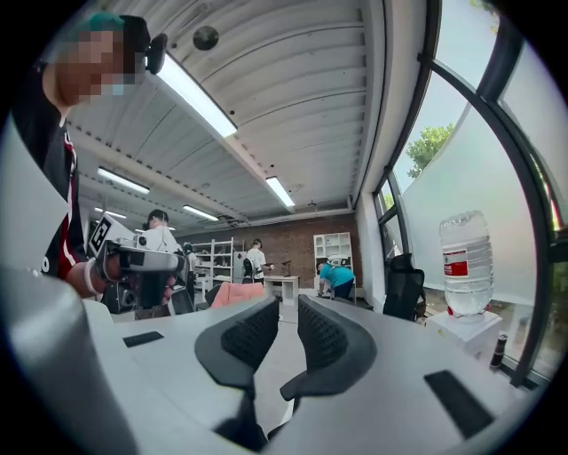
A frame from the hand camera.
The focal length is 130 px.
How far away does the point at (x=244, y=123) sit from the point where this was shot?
That's 1.58 metres.
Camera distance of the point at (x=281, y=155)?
Close to 2.30 metres.
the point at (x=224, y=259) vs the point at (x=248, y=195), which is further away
It would be the point at (x=224, y=259).
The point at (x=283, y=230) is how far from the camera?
I'd say 4.87 metres.
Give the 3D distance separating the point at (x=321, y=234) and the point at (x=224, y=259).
Best guess: 3.87 metres.
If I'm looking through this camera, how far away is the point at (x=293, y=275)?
It's 4.43 metres away.
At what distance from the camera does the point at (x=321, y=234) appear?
Estimated at 4.40 metres.
